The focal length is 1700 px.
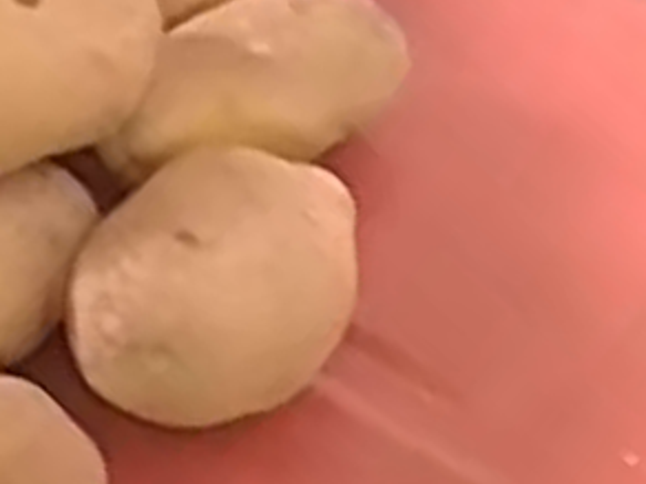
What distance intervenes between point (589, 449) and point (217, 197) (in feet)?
0.38

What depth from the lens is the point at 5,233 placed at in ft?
1.36

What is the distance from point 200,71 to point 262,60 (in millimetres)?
17

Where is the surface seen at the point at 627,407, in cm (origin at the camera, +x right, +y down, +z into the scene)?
(8.0, 4.4, 44.4)

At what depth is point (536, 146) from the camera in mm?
499

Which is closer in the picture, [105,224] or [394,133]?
[105,224]

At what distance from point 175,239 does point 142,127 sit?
2.44 inches

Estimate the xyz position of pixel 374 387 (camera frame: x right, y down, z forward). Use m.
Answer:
(0.014, 0.038, 0.442)

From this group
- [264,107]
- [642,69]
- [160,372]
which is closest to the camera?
[160,372]

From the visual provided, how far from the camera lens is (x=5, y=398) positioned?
39.7 cm

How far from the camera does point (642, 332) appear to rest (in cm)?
46.1

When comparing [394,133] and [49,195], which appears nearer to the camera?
[49,195]

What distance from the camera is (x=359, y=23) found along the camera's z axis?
0.47m

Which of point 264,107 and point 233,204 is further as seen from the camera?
point 264,107

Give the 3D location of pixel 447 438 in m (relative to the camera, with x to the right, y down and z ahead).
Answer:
(0.032, 0.051, 0.438)

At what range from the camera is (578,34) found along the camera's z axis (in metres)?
0.53

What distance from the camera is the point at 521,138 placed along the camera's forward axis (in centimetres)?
50.1

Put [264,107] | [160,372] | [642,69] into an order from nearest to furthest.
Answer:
1. [160,372]
2. [264,107]
3. [642,69]

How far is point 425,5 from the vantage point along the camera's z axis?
53.1cm

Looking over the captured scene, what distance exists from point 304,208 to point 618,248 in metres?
0.11

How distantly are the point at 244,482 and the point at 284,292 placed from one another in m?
0.05

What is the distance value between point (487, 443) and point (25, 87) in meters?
0.15

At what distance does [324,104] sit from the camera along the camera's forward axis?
1.537ft
